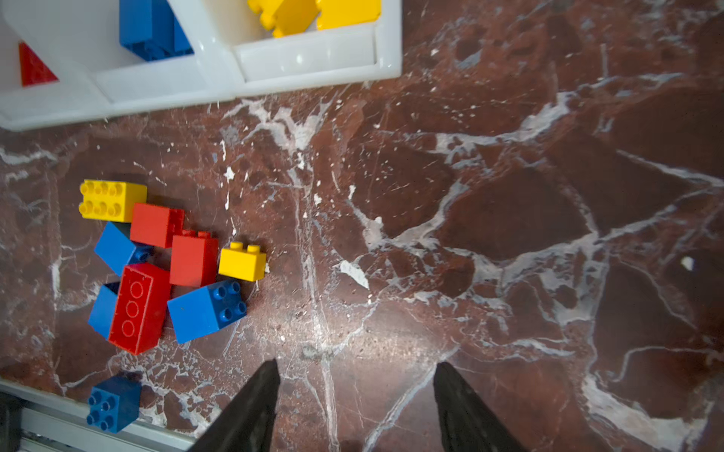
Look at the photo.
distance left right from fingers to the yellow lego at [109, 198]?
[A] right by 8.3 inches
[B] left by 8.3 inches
B
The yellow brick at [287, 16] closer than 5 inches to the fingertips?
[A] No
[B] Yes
A
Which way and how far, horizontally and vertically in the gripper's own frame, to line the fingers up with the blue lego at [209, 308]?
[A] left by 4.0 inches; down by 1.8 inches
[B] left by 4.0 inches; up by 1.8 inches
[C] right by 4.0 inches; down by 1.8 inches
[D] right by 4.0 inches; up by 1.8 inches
A
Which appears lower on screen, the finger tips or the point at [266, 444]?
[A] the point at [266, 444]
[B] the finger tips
A
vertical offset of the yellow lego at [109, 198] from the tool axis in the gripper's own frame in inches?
up by 0.3 inches
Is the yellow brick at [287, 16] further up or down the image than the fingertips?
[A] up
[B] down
A
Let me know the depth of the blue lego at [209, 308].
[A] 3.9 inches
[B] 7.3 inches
B
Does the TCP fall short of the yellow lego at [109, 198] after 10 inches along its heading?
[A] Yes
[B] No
B
